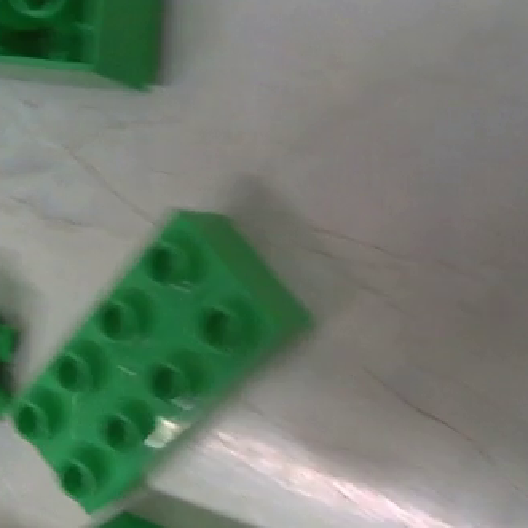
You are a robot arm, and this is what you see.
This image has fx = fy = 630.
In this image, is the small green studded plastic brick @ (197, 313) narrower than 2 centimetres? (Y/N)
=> N
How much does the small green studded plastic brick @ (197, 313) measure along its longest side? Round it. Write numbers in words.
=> Six centimetres
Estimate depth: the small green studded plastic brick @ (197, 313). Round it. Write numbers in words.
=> Twelve centimetres
